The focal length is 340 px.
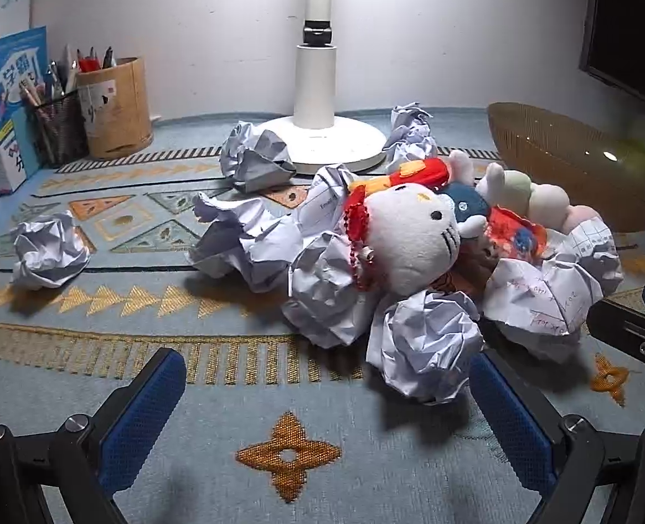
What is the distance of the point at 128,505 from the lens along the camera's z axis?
0.102 m

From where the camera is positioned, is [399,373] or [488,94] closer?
[399,373]

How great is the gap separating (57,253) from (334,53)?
1.105 ft

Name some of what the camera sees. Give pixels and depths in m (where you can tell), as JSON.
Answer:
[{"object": "white cat plush", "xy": [418, 238], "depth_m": 0.144}, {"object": "lone paper ball", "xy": [50, 252], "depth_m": 0.179}, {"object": "amber glass bowl", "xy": [578, 160]}]

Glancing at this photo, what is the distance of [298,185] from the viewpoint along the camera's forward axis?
0.309 meters

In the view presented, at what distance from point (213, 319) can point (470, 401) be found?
14.7 centimetres

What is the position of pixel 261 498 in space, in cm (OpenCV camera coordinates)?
(-2.5, 9.8, 11.5)

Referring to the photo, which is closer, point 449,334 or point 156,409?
point 156,409

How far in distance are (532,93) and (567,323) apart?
475mm

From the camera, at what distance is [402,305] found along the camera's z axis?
142 millimetres

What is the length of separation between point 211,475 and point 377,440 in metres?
0.076

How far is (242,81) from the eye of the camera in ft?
1.330

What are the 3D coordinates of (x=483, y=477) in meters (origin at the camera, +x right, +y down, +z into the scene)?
(0.073, 0.099, 0.120)

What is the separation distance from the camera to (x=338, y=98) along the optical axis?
43.3cm

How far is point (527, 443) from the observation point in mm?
66

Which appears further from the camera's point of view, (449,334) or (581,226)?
(581,226)

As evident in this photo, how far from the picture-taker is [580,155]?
369 millimetres

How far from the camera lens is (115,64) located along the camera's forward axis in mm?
318
